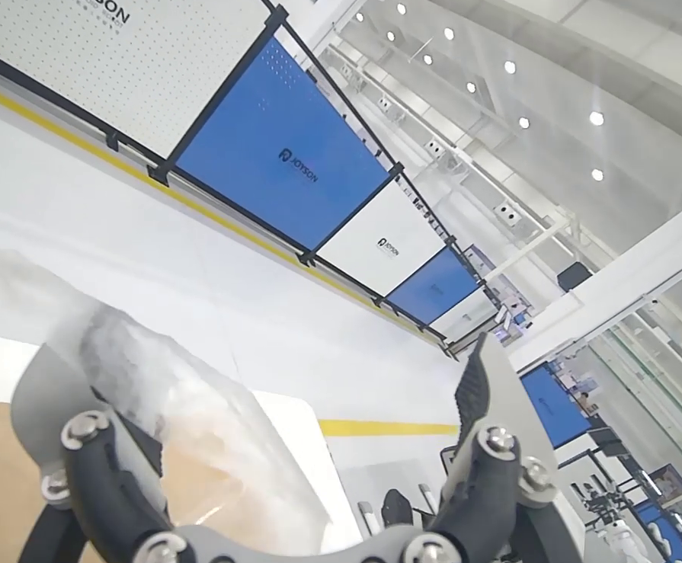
The photo places the spot at <222, 89> at a depth of 6.8 feet.
The segment joining the spot at <417, 358> and the spot at <225, 61> has a length of 11.9 feet.
Between the spot at <499, 239> and the spot at <561, 344>, the object deeper in the scene is the spot at <499, 239>.
Straight-line distance, the spot at <499, 239> to the spot at <222, 89>: 24.6 feet.
